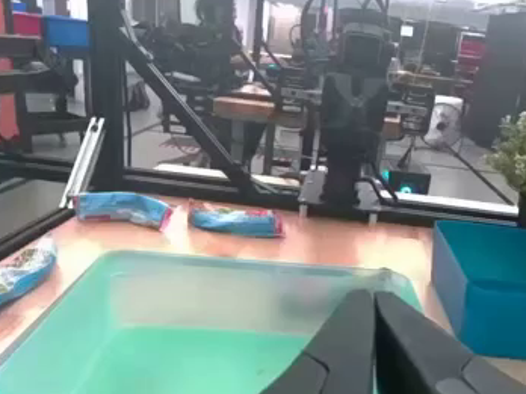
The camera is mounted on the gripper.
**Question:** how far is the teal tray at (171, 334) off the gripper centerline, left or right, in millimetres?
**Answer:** Left by 148 millimetres.

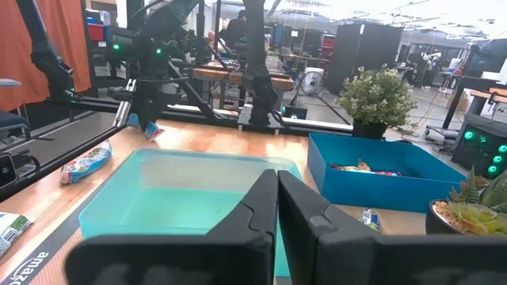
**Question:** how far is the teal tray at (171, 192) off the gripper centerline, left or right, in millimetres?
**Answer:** Left by 147 millimetres.

